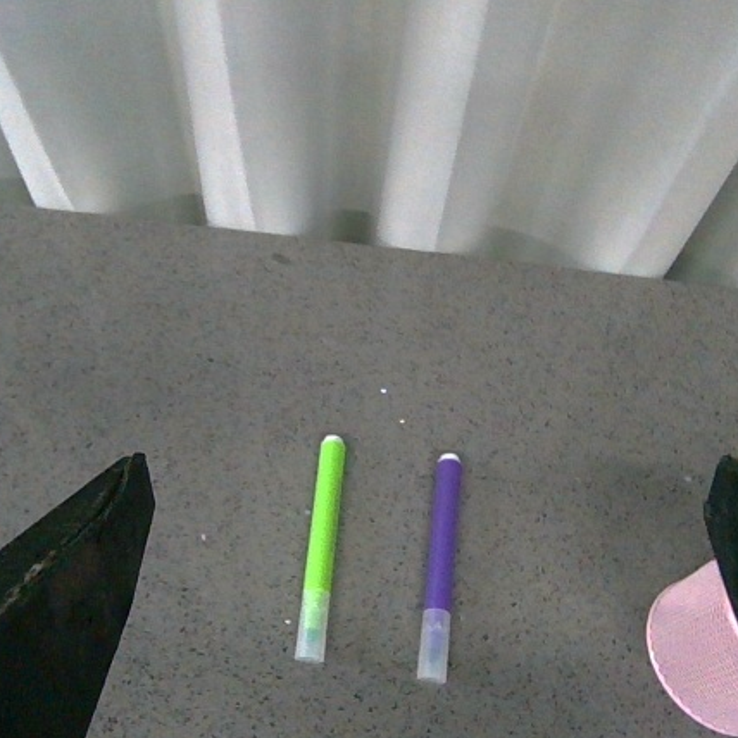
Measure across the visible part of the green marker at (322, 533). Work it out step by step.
True span ≈ 13.2 cm
Opposite edges: (309, 661), (333, 435)
Apparent span = √((333 - 309)² + (661 - 435)²) = 227 px
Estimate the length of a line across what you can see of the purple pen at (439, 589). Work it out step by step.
True span ≈ 13.1 cm
Opposite edges: (431, 681), (451, 454)
Apparent span = √((451 - 431)² + (681 - 454)²) = 228 px
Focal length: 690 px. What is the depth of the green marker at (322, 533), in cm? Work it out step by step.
Depth = focal length · true span / apparent span = 690 · 13.2 / 227 = 40.1 cm
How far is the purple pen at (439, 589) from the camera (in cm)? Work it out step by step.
Depth = focal length · true span / apparent span = 690 · 13.1 / 228 = 39.6 cm
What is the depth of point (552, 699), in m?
0.363
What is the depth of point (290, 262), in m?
0.544
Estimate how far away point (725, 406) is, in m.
0.489
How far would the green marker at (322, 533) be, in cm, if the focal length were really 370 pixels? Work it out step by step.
Depth = focal length · true span / apparent span = 370 · 13.2 / 227 = 21.5 cm
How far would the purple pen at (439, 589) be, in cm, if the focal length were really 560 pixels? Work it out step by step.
Depth = focal length · true span / apparent span = 560 · 13.1 / 228 = 32.2 cm
